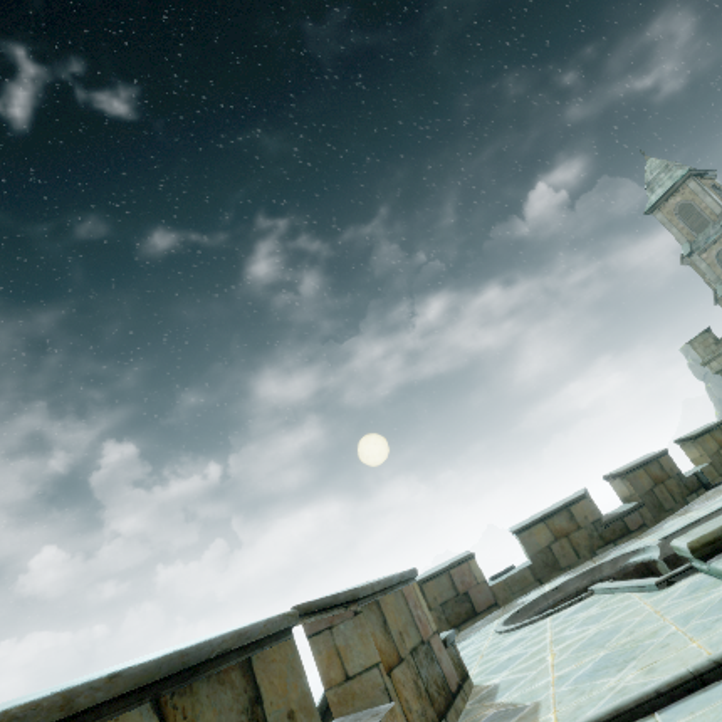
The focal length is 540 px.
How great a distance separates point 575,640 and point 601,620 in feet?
1.74

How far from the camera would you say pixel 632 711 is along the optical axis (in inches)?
145

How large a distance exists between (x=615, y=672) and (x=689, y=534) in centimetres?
265

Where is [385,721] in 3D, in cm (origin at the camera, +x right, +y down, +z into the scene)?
(19, 271, 448)

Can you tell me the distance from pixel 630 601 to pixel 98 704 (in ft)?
22.2

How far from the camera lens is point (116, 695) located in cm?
232

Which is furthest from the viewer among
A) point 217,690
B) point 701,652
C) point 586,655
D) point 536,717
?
point 586,655

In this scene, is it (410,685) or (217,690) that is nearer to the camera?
(217,690)

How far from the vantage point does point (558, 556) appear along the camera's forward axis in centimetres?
1487

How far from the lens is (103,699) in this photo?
2253 millimetres

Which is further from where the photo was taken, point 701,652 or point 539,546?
point 539,546

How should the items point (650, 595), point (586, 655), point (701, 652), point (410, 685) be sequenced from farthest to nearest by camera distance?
point (650, 595), point (586, 655), point (410, 685), point (701, 652)

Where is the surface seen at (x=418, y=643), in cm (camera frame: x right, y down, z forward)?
(62, 293, 609)

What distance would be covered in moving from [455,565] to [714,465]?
8657 mm

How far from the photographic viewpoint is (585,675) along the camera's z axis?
5159 mm

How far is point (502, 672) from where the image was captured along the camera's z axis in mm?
7107

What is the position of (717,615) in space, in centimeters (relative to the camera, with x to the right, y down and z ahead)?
(302, 210, 479)

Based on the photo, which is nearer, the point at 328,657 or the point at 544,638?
the point at 328,657

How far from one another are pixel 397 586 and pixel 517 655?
248 centimetres

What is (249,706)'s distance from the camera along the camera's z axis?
10.2 ft

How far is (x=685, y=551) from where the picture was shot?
6.32m

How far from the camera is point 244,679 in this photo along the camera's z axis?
10.4 ft

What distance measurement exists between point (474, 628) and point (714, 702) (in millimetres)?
10778
